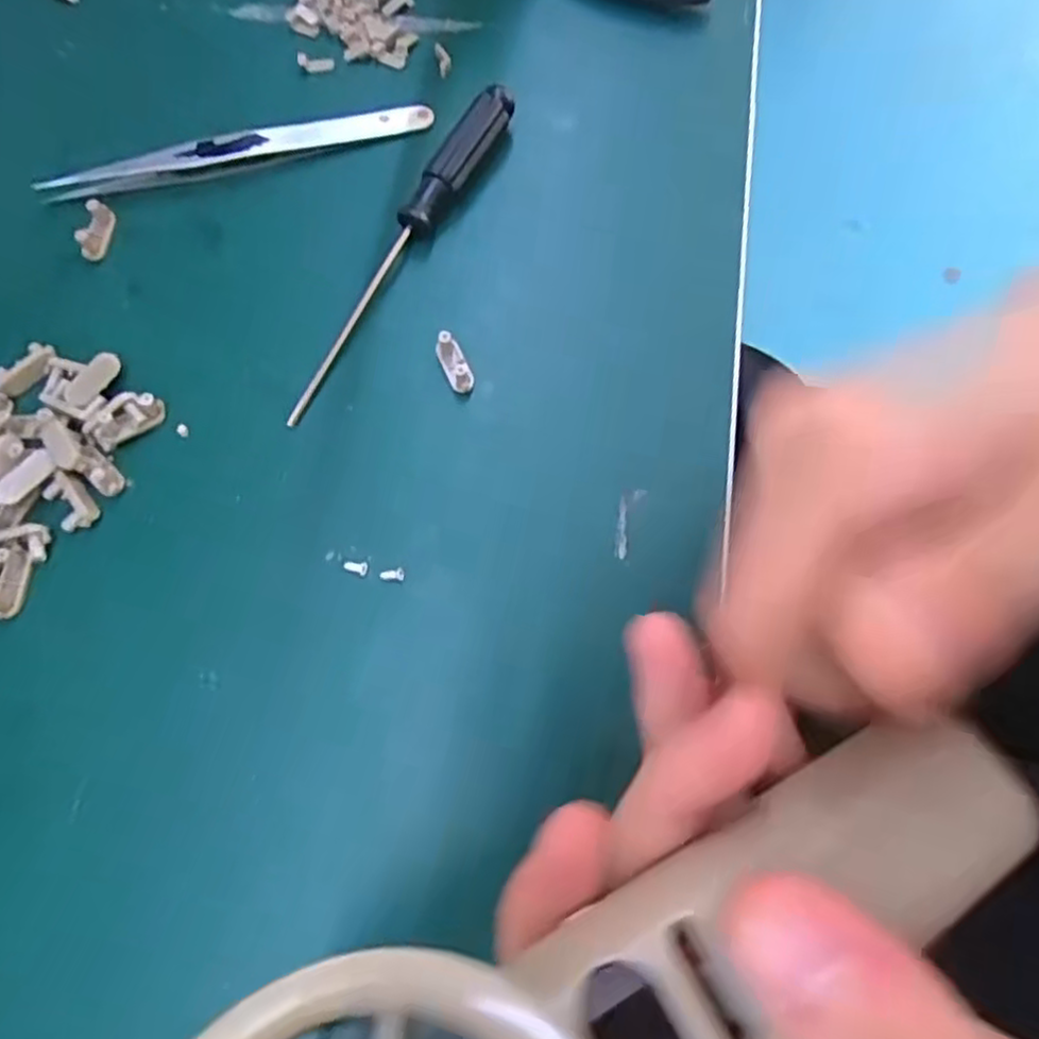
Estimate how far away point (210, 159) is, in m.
0.247
